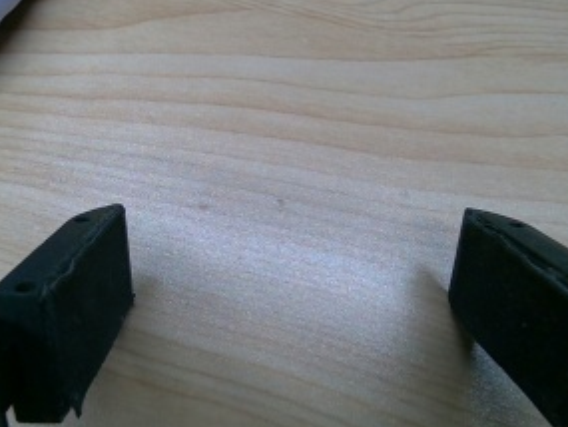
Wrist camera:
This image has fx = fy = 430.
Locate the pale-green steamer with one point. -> Not in view.
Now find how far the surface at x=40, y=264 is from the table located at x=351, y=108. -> 97 mm.
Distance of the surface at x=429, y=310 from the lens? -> 102 mm.
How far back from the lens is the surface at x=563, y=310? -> 63 mm.
